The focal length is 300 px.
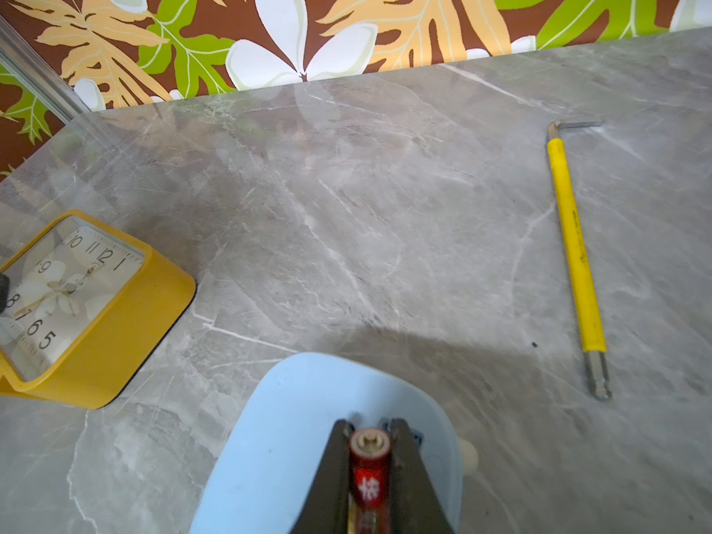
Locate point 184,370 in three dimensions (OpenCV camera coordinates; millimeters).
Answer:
(-110, 62, 197)

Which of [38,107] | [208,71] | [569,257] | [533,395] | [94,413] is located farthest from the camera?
[38,107]

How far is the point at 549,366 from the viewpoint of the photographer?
140 mm

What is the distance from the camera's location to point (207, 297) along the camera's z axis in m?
0.225

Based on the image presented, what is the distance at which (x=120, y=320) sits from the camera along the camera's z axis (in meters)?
0.190

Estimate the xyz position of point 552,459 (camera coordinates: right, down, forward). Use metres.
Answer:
(0.082, 0.075, 0.123)

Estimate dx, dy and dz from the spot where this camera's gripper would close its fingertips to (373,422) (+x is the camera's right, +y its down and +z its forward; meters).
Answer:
(0.003, 0.004, 0.016)

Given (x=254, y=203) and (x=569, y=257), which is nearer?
(x=569, y=257)

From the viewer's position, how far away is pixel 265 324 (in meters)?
0.198

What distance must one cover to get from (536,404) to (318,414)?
0.098 metres

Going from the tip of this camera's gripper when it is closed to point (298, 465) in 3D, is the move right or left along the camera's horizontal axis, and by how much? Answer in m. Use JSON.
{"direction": "left", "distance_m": 0.025}

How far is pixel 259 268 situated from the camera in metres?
0.227

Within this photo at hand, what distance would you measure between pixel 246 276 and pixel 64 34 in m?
0.548

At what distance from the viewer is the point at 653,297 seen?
0.143 meters

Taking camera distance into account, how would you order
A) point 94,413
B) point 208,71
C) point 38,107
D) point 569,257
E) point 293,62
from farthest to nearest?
point 38,107, point 208,71, point 293,62, point 94,413, point 569,257

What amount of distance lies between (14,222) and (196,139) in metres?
0.241

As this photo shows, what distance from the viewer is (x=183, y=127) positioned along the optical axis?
39.4cm

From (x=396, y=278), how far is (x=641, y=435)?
12.9cm

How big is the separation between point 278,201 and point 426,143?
0.439 ft

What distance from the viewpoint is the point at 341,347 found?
17.5 cm

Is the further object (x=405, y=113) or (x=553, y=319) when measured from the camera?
(x=405, y=113)

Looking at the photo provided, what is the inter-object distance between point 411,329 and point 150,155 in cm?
38.7

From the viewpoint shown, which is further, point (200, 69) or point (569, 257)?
point (200, 69)

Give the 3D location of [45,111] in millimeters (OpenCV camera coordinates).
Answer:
(-551, -258, 552)

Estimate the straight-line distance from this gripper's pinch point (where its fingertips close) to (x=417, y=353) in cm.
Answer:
7.2

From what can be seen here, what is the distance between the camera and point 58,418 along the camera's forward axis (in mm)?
204

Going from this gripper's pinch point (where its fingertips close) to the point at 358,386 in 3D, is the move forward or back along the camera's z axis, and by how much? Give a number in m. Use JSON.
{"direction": "forward", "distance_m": 0.025}
